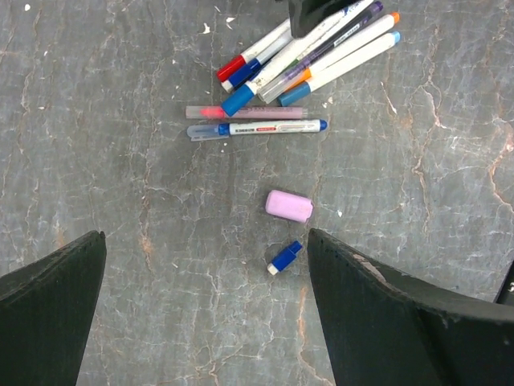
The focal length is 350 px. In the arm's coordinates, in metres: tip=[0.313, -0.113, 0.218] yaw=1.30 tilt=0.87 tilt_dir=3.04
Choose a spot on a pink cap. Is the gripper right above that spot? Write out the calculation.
Pink cap: pixel (290, 207)
Going straight down, the gripper lands at: (245, 207)
Offset right in the picture ≈ 0.044 m
Offset up in the picture ≈ 0.002 m
Picture right, in the arm's axes = (cos(yaw), sin(yaw)) = (cos(1.30), sin(1.30)) = (0.267, 0.964)
Picture up, in the arm's axes = (-sin(yaw), cos(yaw)) = (-0.964, 0.267)
Move = offset right × picture right + offset up × picture up = 0.044 × (0.267, 0.964) + 0.002 × (-0.964, 0.267) = (0.010, 0.043) m
Goal = tip + move = (0.313, -0.113) + (0.010, 0.043) = (0.323, -0.070) m
Length of the move = √(0.010² + 0.043²) = 0.044 m
Lined up (within 0.02 m)? 0.044 ≥ 0.02, so no
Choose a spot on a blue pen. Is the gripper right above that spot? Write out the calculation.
Blue pen: pixel (250, 68)
Going straight down, the gripper lands at: (245, 207)
Offset right in the picture ≈ 0.006 m
Offset up in the picture ≈ 0.135 m
Picture right, in the arm's axes = (cos(yaw), sin(yaw)) = (cos(1.30), sin(1.30)) = (0.267, 0.964)
Picture up, in the arm's axes = (-sin(yaw), cos(yaw)) = (-0.964, 0.267)
Move = offset right × picture right + offset up × picture up = 0.006 × (0.267, 0.964) + 0.135 × (-0.964, 0.267) = (-0.129, 0.042) m
Goal = tip + move = (0.313, -0.113) + (-0.129, 0.042) = (0.184, -0.071) m
Length of the move = √((-0.129)² + 0.042²) = 0.136 m
Lined up (within 0.02 m)? 0.136 ≥ 0.02, so no
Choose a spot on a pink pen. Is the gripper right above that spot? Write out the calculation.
Pink pen: pixel (195, 112)
Going straight down, the gripper lands at: (245, 207)
Offset right in the picture ≈ -0.049 m
Offset up in the picture ≈ 0.095 m
Picture right, in the arm's axes = (cos(yaw), sin(yaw)) = (cos(1.30), sin(1.30)) = (0.267, 0.964)
Picture up, in the arm's axes = (-sin(yaw), cos(yaw)) = (-0.964, 0.267)
Move = offset right × picture right + offset up × picture up = -0.049 × (0.267, 0.964) + 0.095 × (-0.964, 0.267) = (-0.105, -0.022) m
Goal = tip + move = (0.313, -0.113) + (-0.105, -0.022) = (0.208, -0.135) m
Length of the move = √((-0.105)² + (-0.022)²) = 0.107 m
Lined up (within 0.02 m)? 0.107 ≥ 0.02, so no
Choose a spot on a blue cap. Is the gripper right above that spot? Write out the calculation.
Blue cap: pixel (299, 92)
Going straight down, the gripper lands at: (245, 207)
Offset right in the picture ≈ 0.053 m
Offset up in the picture ≈ 0.111 m
Picture right, in the arm's axes = (cos(yaw), sin(yaw)) = (cos(1.30), sin(1.30)) = (0.267, 0.964)
Picture up, in the arm's axes = (-sin(yaw), cos(yaw)) = (-0.964, 0.267)
Move = offset right × picture right + offset up × picture up = 0.053 × (0.267, 0.964) + 0.111 × (-0.964, 0.267) = (-0.093, 0.081) m
Goal = tip + move = (0.313, -0.113) + (-0.093, 0.081) = (0.220, -0.032) m
Length of the move = √((-0.093)² + 0.081²) = 0.123 m
Lined up (within 0.02 m)? 0.123 ≥ 0.02, so no
